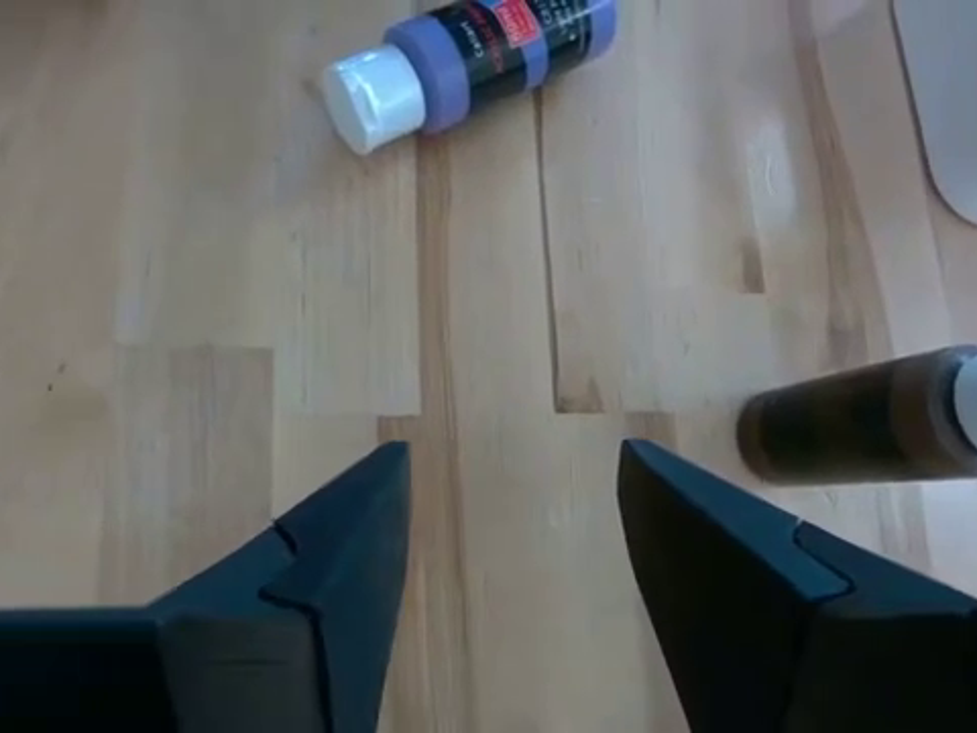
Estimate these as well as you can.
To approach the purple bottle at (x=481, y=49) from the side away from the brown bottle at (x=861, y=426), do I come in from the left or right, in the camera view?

left

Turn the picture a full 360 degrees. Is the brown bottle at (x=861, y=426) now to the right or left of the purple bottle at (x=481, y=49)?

right

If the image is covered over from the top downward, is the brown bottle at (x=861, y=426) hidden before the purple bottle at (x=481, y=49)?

no

